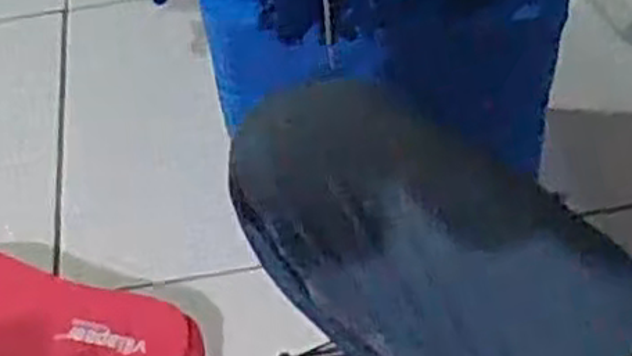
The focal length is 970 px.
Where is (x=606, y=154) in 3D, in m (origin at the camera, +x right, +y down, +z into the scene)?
(0.261, -0.021, 0.876)

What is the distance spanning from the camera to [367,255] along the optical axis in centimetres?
48.5

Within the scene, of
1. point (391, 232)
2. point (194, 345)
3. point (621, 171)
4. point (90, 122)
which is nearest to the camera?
point (391, 232)

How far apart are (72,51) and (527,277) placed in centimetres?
71.7

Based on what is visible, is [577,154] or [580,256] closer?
[580,256]

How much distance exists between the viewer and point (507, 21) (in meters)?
0.64

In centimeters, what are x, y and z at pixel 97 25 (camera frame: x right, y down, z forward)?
(-24.6, -17.2, 107.6)

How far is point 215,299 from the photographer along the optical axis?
2.609ft

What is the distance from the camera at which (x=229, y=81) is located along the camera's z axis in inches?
27.21

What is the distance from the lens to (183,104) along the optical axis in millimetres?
1009

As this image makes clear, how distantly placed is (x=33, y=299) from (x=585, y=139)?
50.7 cm

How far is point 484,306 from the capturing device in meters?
0.49

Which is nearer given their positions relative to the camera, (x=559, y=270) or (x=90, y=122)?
(x=559, y=270)

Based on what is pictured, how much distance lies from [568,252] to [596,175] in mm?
398

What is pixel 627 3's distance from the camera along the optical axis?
97.5 centimetres

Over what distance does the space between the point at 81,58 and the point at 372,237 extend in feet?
2.18

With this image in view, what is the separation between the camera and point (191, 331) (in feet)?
2.13

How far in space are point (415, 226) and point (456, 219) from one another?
2.3 cm

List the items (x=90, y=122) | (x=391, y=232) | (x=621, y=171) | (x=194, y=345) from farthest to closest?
(x=90, y=122) → (x=621, y=171) → (x=194, y=345) → (x=391, y=232)

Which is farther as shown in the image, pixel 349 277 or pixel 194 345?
pixel 194 345

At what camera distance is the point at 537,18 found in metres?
0.64

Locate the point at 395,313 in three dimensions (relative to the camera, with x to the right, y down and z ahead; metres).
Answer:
(0.040, 0.069, 0.493)

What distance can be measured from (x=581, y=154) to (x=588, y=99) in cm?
6.6
